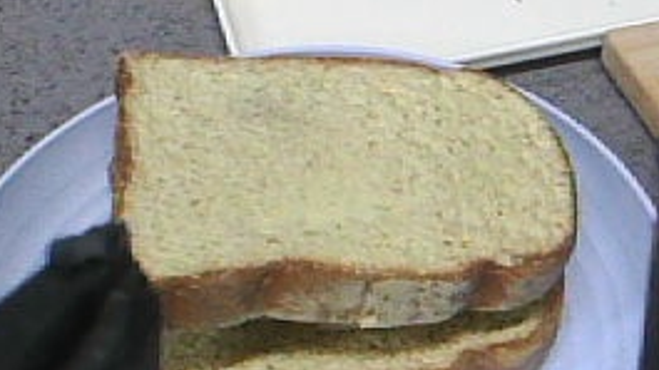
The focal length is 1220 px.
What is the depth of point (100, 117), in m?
0.43
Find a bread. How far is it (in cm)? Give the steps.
Pixel: (327, 189)
Opposite edges: (115, 191), (575, 191)
Size in the image = 575 - 115 = 460 px
Real size: about 13.8 cm
Distance from the camera = focal length * real size / size in the image = 1220 * 13.8 / 460 = 36.6 cm
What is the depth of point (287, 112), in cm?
38.8
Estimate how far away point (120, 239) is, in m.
0.11
